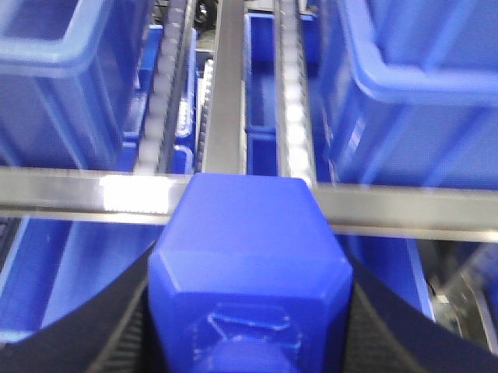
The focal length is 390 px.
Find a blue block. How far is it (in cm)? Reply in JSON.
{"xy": [254, 276], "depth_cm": 8.3}
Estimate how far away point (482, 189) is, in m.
0.418
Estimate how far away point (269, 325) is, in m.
0.081
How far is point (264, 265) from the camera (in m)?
0.085
